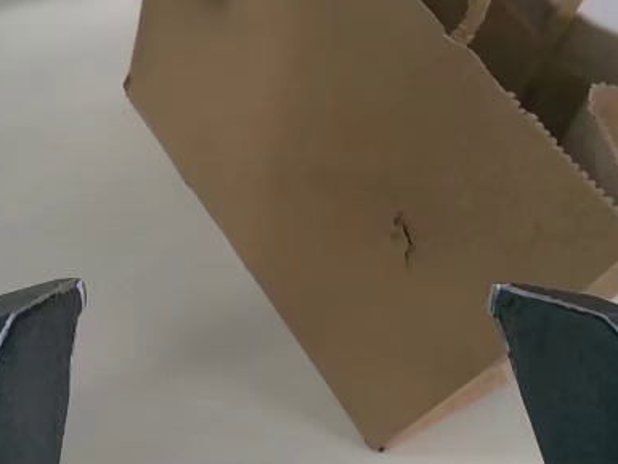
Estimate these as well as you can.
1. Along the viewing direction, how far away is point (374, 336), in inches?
8.7 in
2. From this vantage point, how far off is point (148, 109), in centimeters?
29.6 cm
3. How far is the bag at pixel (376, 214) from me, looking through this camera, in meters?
0.200 m
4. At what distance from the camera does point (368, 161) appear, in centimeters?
19.5 cm
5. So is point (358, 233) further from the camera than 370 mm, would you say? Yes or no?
No
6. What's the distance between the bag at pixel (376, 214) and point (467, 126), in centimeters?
4.6 cm
